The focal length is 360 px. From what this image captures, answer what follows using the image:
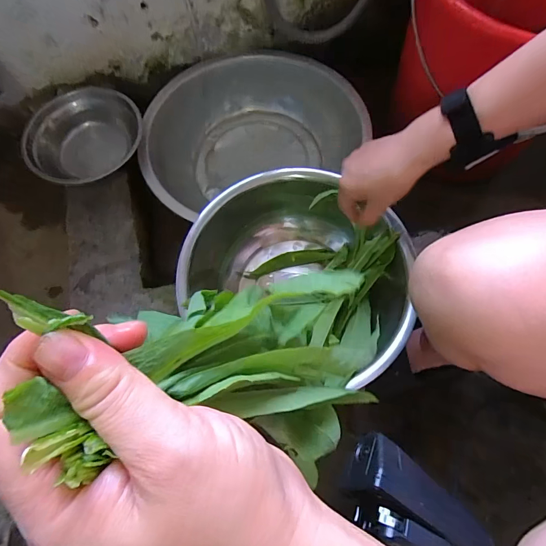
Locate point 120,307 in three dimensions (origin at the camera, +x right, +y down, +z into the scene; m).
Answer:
(-0.236, 0.054, 0.556)

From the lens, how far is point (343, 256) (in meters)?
0.545

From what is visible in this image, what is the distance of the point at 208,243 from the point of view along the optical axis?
0.624 metres

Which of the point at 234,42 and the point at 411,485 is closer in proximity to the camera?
the point at 411,485

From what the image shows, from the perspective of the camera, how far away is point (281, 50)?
751 millimetres

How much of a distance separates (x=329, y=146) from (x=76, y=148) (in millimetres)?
500

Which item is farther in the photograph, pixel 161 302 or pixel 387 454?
pixel 161 302

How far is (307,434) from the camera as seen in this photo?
20.9 centimetres

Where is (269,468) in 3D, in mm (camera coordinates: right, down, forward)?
(-1, 64, 117)

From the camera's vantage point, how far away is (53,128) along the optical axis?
2.080ft

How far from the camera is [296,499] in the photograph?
12.3cm

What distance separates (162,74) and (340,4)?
0.385 m

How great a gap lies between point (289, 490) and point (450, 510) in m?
0.097

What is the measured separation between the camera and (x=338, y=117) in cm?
72.3

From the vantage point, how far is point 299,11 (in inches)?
27.86

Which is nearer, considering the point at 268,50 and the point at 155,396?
the point at 155,396

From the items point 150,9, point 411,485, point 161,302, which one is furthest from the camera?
point 150,9

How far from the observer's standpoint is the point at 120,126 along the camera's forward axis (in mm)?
664

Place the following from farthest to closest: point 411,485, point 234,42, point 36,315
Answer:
point 234,42, point 411,485, point 36,315

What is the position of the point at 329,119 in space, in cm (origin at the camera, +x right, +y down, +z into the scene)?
(11.4, -31.2, 73.2)

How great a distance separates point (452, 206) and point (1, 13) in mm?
909

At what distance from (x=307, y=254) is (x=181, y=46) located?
1.719 feet

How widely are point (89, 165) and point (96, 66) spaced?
23.1 cm
